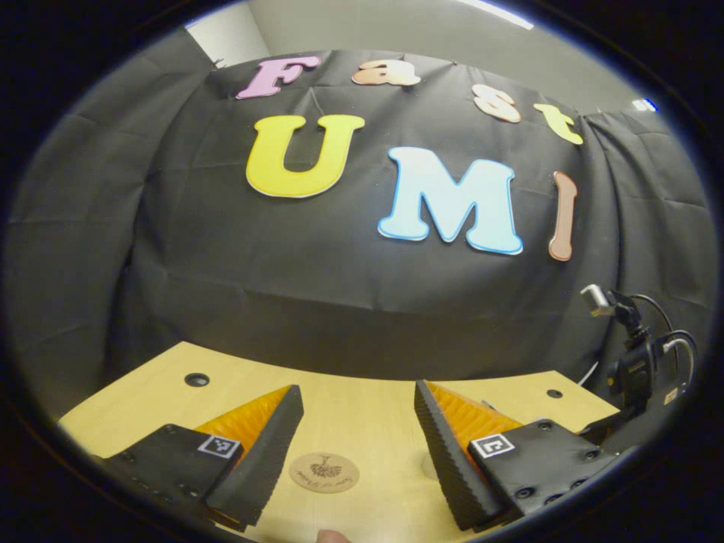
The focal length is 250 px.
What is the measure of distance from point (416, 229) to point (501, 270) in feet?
0.930

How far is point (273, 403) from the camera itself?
0.109 meters

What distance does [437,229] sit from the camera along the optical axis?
24.59 inches

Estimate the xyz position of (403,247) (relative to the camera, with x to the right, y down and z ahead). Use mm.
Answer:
(107, -70, 618)

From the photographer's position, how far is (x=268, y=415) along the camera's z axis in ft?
0.315

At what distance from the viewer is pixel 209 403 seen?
13.49 inches

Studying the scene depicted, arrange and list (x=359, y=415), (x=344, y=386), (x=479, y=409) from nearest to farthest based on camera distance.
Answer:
(x=479, y=409) < (x=359, y=415) < (x=344, y=386)

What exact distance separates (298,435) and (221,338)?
0.411m

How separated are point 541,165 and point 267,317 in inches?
43.68

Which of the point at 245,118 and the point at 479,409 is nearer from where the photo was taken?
the point at 479,409

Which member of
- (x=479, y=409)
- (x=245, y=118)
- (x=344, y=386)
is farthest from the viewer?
(x=245, y=118)

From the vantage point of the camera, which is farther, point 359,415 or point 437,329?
point 437,329

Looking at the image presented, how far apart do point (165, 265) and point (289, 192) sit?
0.488 meters

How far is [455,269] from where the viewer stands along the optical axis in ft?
2.037

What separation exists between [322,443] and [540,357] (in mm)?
751

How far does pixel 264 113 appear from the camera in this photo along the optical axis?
641 mm

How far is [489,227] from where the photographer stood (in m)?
0.612

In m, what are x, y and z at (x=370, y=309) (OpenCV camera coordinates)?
(0.022, 0.110, 0.605)

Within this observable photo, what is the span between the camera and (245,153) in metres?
0.627

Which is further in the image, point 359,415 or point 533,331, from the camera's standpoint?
point 533,331

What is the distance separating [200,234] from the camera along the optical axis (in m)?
0.602

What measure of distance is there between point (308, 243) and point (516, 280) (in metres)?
0.611

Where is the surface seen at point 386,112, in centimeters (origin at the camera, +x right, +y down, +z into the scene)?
(8.7, -61.7, 65.7)
